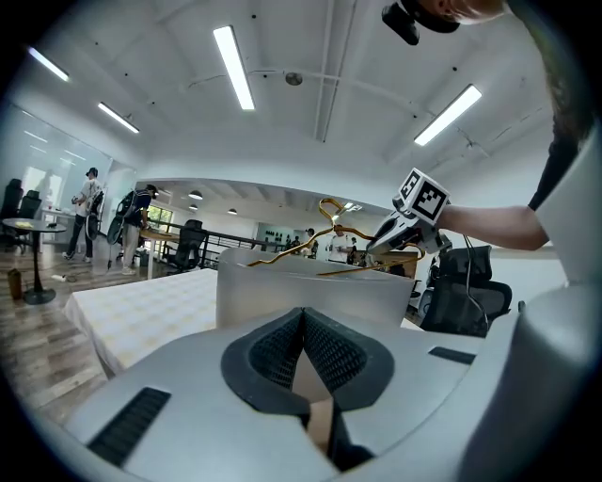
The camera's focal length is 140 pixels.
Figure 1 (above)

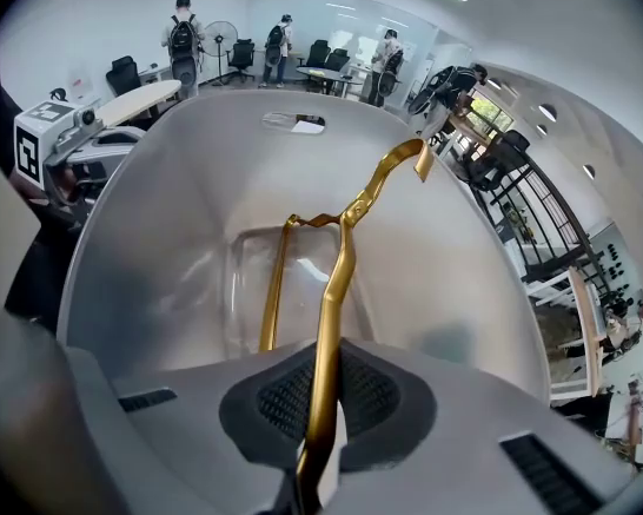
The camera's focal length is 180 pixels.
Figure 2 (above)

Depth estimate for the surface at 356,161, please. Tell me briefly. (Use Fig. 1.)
About 3.31 meters.

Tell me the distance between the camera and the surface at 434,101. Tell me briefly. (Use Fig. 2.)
I'd say 1.77 meters.

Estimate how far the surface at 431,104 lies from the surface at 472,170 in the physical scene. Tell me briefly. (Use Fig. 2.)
Straight line: 1.18 meters.

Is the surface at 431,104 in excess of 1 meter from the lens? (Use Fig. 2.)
Yes.

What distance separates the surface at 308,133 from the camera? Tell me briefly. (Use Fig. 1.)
Around 3.21 meters.

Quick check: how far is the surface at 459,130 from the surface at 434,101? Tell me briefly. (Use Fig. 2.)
That's roughly 0.56 meters.

